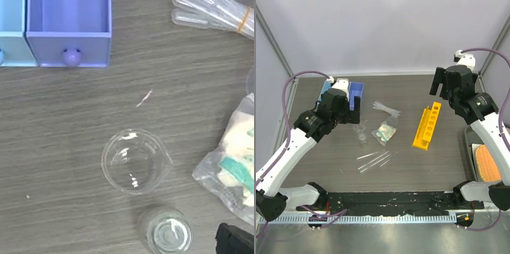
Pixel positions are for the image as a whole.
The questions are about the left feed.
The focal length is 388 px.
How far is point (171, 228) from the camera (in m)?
0.315
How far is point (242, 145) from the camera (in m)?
0.380
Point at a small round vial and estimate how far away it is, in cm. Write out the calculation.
Pixel: (166, 231)
Opposite edges: (146, 243), (186, 221)
Size in pixels = √((186 − 146)² + (243 − 221)²) = 46 px
True size ≈ 3.8 cm
Distance from the camera = focal length × true size / size in pixels = 388 × 3.8 / 46 = 32.1 cm
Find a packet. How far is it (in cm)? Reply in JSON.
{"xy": [251, 163], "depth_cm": 37.7}
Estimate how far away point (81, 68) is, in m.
0.411
